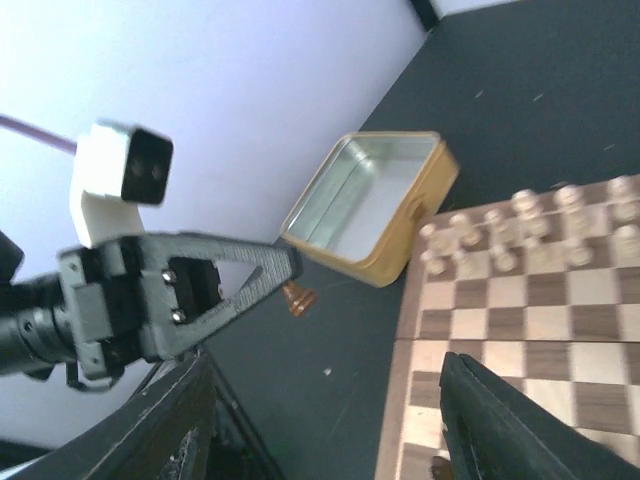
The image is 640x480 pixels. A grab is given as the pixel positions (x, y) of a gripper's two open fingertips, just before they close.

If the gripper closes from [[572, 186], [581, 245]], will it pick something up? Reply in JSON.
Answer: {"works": true}

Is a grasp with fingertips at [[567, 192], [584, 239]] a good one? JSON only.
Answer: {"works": true}

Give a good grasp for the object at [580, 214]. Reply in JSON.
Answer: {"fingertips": [[556, 217], [596, 212]]}

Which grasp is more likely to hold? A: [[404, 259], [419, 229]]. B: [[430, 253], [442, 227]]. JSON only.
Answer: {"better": "B", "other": "misses"}

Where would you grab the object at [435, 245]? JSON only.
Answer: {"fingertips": [[425, 240], [452, 240]]}

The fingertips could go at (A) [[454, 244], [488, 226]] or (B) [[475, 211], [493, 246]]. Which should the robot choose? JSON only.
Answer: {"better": "A", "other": "blocked"}

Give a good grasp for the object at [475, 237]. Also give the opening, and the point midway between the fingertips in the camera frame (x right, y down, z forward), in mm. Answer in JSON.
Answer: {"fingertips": [[455, 242], [486, 227]], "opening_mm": 32, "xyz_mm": [149, -6, 376]}

